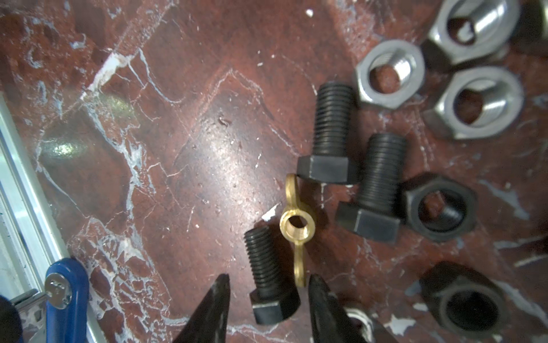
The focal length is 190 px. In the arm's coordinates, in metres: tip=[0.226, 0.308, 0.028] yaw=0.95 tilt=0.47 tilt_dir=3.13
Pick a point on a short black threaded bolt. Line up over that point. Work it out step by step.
Short black threaded bolt: pixel (264, 258)
Where the gripper would land: (264, 283)
Gap right in the picture ≈ -0.001 m
Gap up in the picture ≈ 0.009 m
Picture right, in the arm's axes = (cos(yaw), sin(yaw)) = (cos(0.95), sin(0.95)) = (0.582, 0.813)
Picture up, in the arm's axes = (-sin(yaw), cos(yaw)) = (-0.813, 0.582)
Move = gap right × picture right + gap up × picture up = -0.001 × (0.582, 0.813) + 0.009 × (-0.813, 0.582) = (-0.008, 0.004) m
Target = tip + move = (0.226, 0.308) + (-0.008, 0.004) = (0.218, 0.312) m
Length of the move = √((-0.008)² + 0.004²) = 0.009 m
Lined up to begin with (within 0.02 m)? 0.009 < 0.02, so yes
